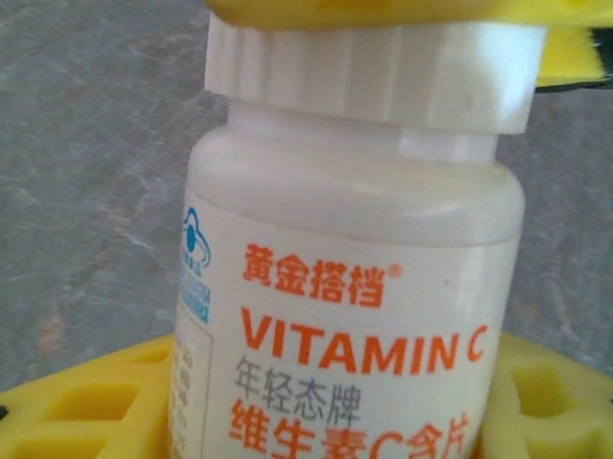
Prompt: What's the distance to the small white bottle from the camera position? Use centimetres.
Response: 5.0

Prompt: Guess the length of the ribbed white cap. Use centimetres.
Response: 4.1

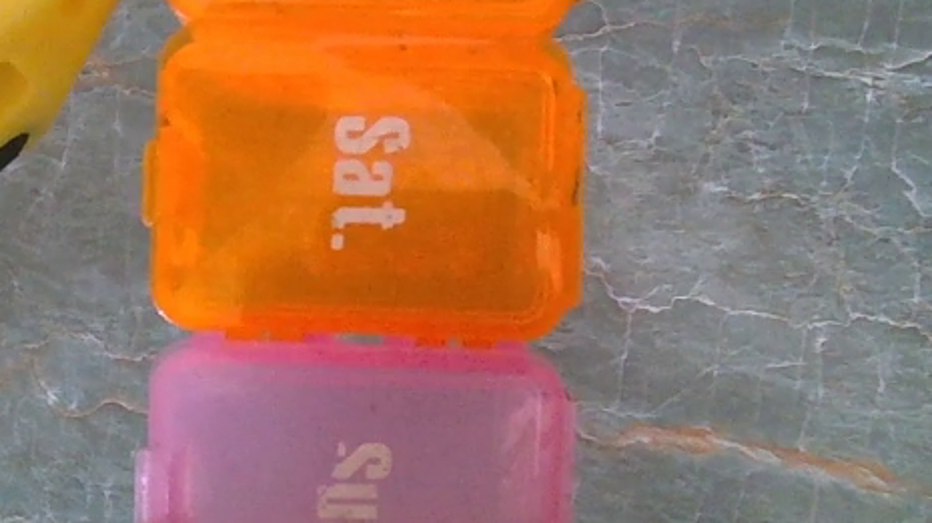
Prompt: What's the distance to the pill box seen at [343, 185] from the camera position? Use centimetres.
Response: 7.2

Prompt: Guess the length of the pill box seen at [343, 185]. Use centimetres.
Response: 4.0

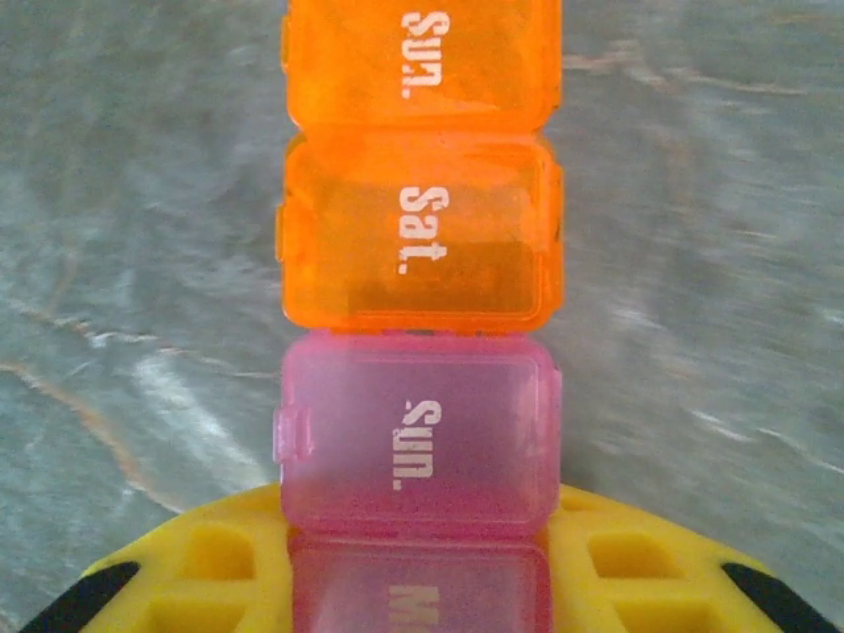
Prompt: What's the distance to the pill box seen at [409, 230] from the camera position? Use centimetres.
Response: 7.2

